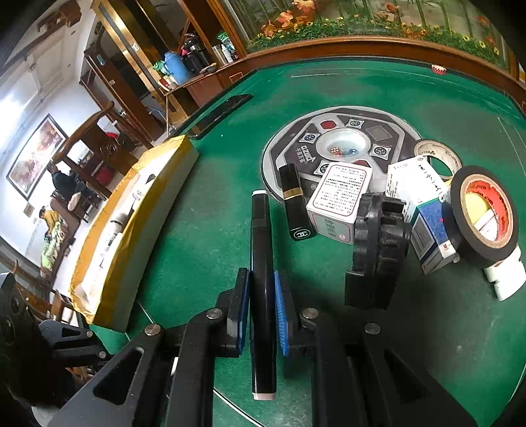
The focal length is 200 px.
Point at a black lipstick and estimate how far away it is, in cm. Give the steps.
Pixel: (294, 204)
Opposite edges: (284, 205), (305, 199)
Size in the image = sqrt((305 - 284)^2 + (205 - 199)^2) = 22 px
Real size ≈ 1.7 cm
Distance from the camera = focal length * real size / size in the image = 200 * 1.7 / 22 = 15.5 cm
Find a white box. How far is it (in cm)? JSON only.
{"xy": [342, 200], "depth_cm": 12.4}
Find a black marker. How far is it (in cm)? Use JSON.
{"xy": [261, 250], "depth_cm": 12.6}
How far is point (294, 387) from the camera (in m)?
0.096
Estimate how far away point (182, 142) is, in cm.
27.1
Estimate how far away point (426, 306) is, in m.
0.090
